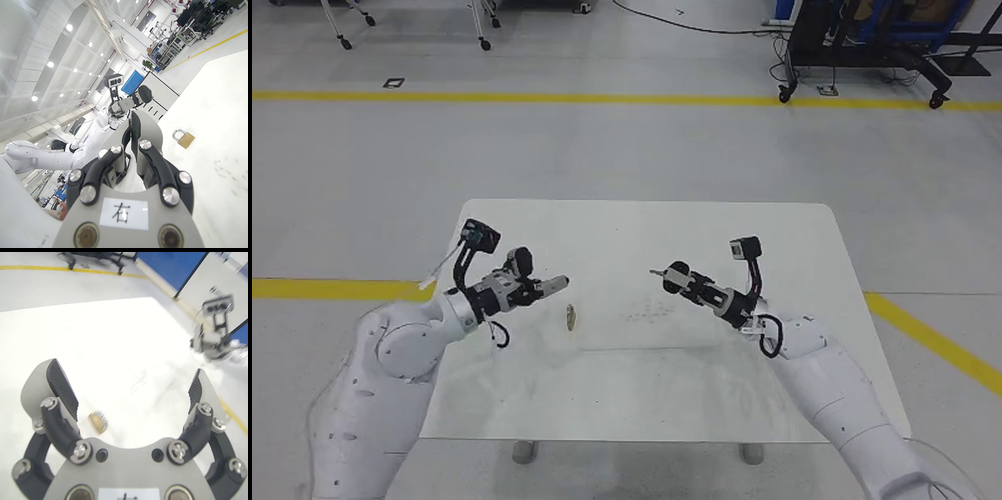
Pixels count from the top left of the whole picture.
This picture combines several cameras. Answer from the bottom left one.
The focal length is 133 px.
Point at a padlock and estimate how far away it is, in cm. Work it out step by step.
Pixel: (97, 420)
Edges: (94, 411), (104, 431)
Apparent size = √((104 − 94)² + (431 − 411)²) = 22 px
Real size ≈ 4.6 cm
Distance from the camera = focal length × real size / apparent size = 133 × 4.6 / 22 = 27.8 cm
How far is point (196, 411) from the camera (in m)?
0.079
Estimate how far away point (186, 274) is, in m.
2.573
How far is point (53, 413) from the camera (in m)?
0.077
